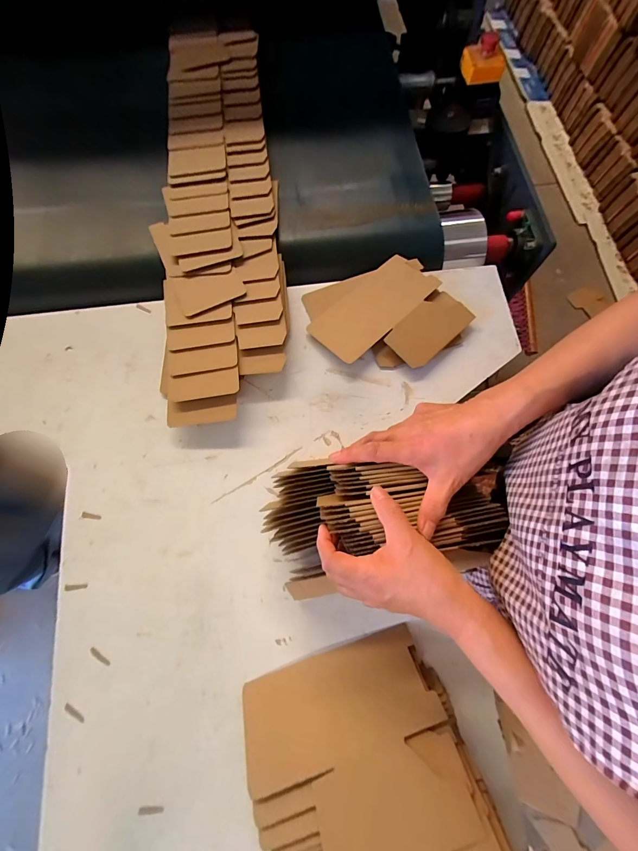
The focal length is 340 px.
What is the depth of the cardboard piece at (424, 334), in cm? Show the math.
Opposite edges: (399, 358), (460, 302)
True size ≈ 14.8 cm
Size in the image = √((460 - 399)² + (358 - 302)²) = 83 px
Distance = focal length · true size / size in the image = 340 · 14.8 / 83 = 60.6 cm
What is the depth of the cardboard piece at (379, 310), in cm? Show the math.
Opposite edges: (320, 344), (416, 260)
True size ≈ 23.1 cm
Size in the image = √((416 - 320)² + (344 - 260)²) = 128 px
Distance = focal length · true size / size in the image = 340 · 23.1 / 128 = 61.4 cm
